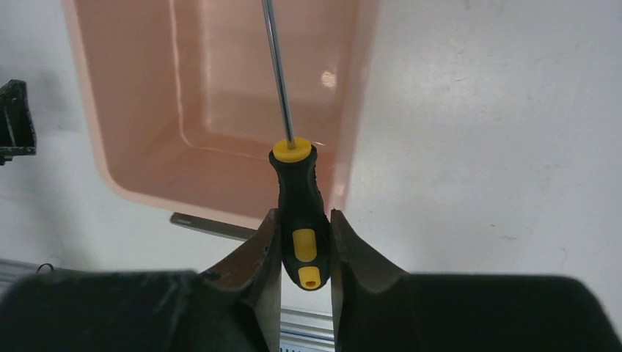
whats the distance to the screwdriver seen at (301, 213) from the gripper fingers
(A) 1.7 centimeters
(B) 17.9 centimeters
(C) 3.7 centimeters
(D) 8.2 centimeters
(A)
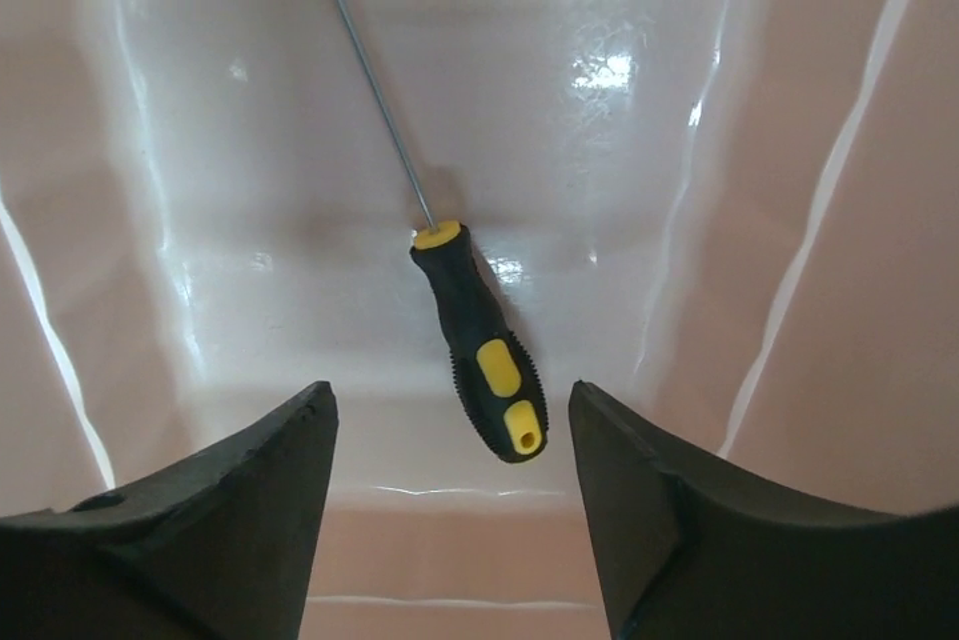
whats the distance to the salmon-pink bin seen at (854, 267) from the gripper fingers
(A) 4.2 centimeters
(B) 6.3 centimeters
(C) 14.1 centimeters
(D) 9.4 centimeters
(D)
